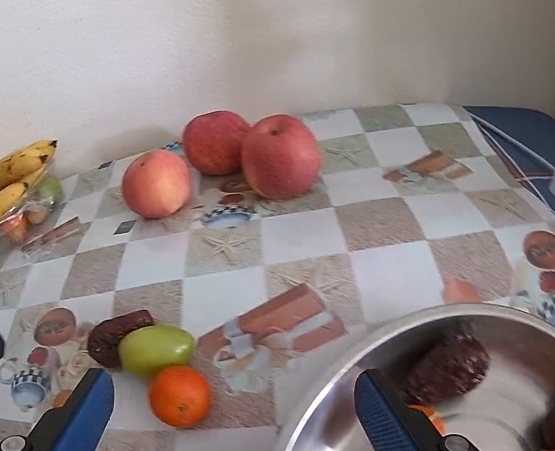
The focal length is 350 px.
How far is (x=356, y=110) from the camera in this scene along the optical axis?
43.8 cm

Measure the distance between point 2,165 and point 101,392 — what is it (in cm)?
41.8

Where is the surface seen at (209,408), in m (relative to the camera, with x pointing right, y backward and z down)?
(-0.042, -0.204, 0.119)

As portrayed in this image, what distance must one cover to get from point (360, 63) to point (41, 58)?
42.0 cm

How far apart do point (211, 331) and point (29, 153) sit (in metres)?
0.323

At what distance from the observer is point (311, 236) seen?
293 millimetres

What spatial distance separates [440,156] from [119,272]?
14.14 inches

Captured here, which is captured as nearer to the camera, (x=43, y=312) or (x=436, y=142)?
(x=43, y=312)

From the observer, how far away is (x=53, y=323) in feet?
0.883

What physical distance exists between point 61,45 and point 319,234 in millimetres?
401

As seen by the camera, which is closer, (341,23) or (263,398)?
(263,398)

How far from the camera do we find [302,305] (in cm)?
24.7

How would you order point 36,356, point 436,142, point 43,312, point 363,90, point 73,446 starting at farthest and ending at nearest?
1. point 363,90
2. point 436,142
3. point 43,312
4. point 36,356
5. point 73,446

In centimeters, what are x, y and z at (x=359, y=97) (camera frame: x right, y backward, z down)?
(11.5, -45.1, -17.6)

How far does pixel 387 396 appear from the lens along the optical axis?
3.61 inches

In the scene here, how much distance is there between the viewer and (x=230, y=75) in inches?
16.64

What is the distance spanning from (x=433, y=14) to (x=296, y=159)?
0.305 meters

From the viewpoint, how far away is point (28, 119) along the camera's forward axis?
0.410m

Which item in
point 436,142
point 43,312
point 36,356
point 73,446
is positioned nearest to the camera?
point 73,446

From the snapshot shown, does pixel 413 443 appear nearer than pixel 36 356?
Yes

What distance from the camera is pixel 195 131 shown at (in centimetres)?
36.3

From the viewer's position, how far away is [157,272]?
0.953ft

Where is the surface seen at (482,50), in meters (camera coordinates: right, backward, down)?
(0.300, -0.400, -0.262)
